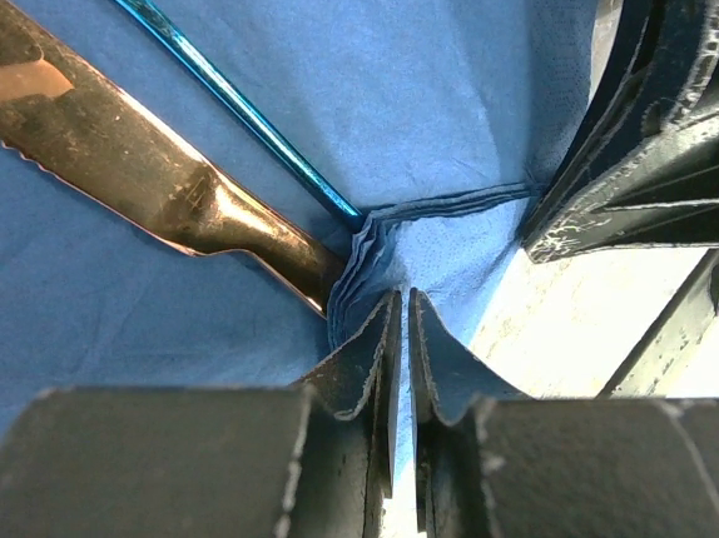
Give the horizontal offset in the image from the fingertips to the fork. Left: 3.9 cm
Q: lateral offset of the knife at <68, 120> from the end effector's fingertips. Left: 6.1 cm
